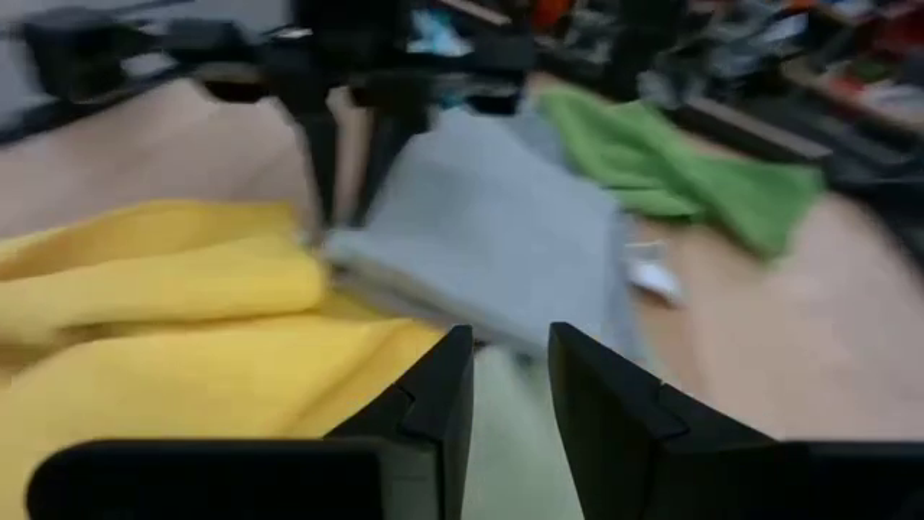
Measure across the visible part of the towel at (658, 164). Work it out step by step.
Physical span ~ 23.4 cm
Edges: (554, 125), (799, 219)
Span in the image = sqrt((799 - 554)**2 + (219 - 125)**2) = 262 px
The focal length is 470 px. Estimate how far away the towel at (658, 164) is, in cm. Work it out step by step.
Distance from the camera = focal length * physical span / span in the image = 470 * 23.4 / 262 = 42.0 cm
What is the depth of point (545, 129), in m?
0.403
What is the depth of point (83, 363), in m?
0.158
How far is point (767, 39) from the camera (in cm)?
189.7
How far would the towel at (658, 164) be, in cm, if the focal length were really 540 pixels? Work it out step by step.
Distance from the camera = focal length * physical span / span in the image = 540 * 23.4 / 262 = 48.2 cm
